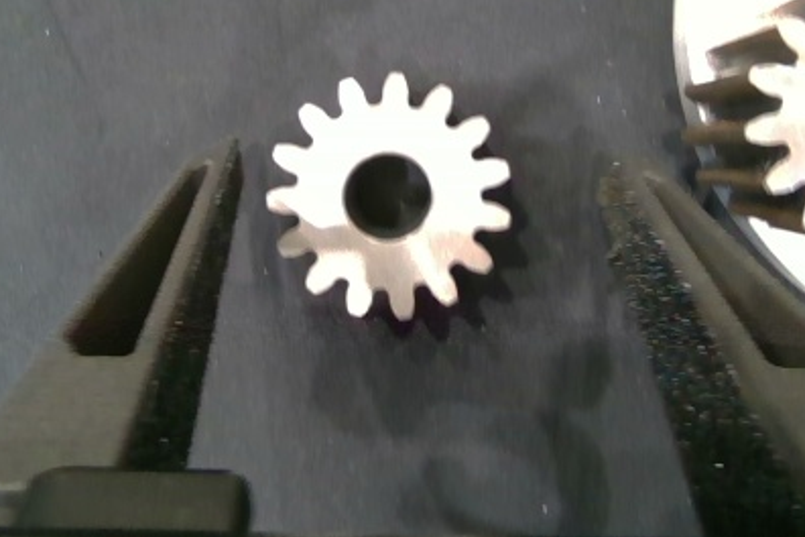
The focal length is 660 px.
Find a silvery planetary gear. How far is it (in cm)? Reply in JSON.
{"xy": [387, 137], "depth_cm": 11.2}
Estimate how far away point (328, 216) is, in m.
0.113
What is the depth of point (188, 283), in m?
0.088
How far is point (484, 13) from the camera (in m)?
0.134
